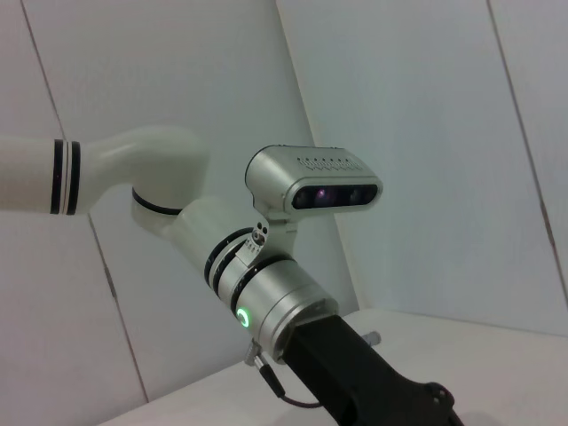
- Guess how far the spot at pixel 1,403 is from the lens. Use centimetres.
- The estimated depth of the spot at pixel 1,403 from the camera is 72.5 centimetres.
